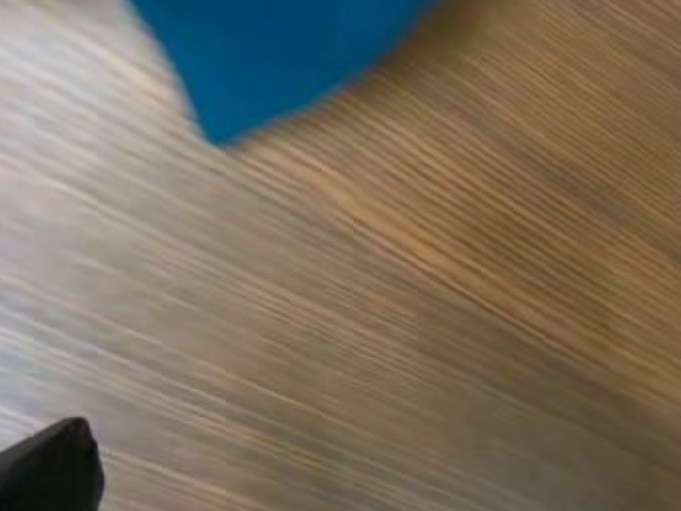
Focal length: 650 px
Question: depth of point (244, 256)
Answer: About 20.5 centimeters from the camera.

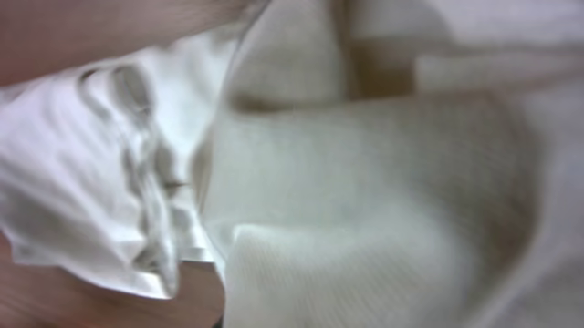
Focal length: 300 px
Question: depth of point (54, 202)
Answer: About 23.7 centimeters from the camera.

